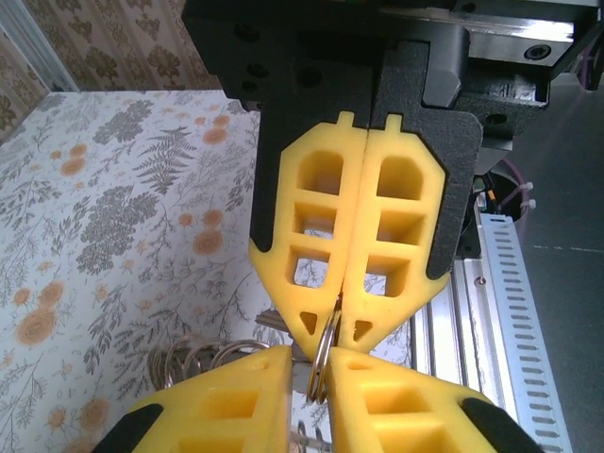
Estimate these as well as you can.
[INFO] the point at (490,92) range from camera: 10.7 cm
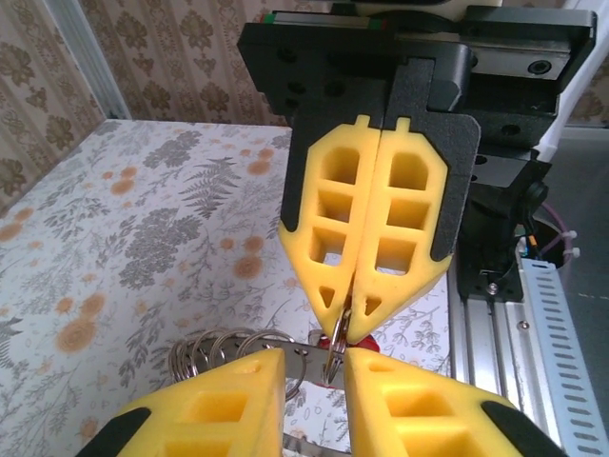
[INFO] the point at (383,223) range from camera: 10.6 cm
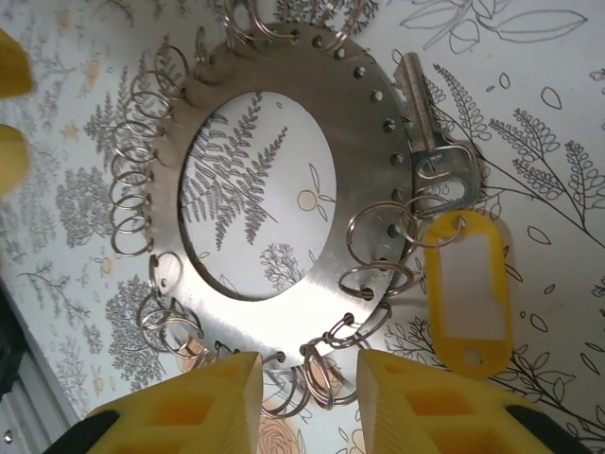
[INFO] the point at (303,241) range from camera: 14.1 cm
